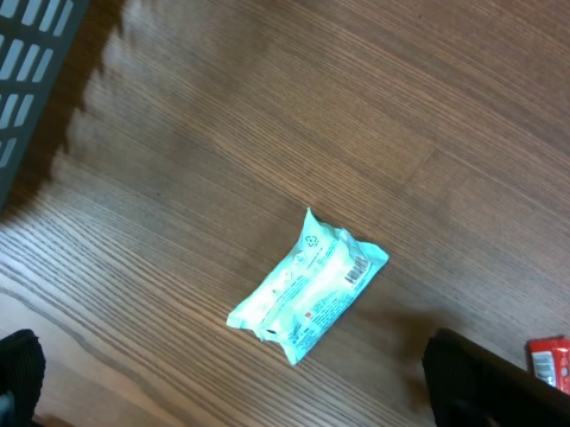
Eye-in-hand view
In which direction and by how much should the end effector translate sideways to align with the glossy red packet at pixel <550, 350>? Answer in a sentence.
The left-right offset of the glossy red packet at pixel <550, 350> with respect to the end effector is 29.4 cm right.

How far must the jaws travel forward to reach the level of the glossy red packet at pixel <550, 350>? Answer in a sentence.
The gripper's remaining advance to be level with the glossy red packet at pixel <550, 350> is 19.3 cm.

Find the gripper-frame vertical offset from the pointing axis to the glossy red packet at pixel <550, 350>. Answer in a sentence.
The up/down offset of the glossy red packet at pixel <550, 350> from the tool axis, in the gripper frame, is 19.8 cm down.

